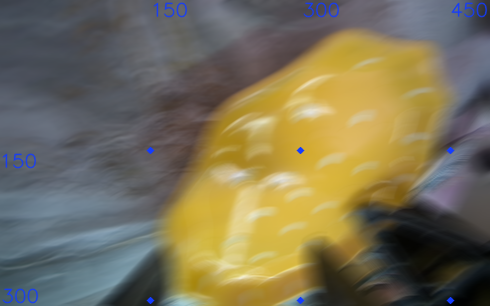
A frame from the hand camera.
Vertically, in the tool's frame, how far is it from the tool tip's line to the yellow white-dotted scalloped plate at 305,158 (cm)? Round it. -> up 3
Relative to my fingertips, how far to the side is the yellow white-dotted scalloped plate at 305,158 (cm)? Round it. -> right 4
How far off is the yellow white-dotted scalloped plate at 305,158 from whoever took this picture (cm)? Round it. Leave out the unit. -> 12
